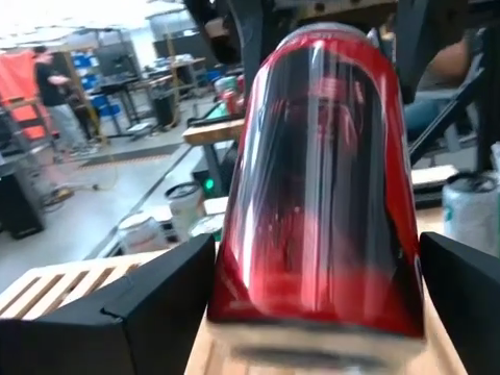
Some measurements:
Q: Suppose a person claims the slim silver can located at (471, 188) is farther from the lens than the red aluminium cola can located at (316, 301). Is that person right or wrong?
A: right
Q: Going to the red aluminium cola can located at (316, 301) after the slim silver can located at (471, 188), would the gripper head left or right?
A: left
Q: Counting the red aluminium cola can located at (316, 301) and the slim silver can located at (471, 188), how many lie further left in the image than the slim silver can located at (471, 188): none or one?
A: one
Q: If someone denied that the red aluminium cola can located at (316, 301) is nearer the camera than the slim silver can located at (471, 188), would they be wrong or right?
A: wrong
